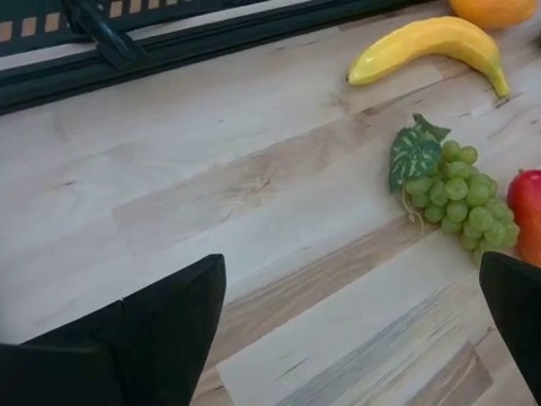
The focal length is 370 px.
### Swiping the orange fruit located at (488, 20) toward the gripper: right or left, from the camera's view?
left

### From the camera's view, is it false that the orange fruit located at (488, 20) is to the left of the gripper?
yes

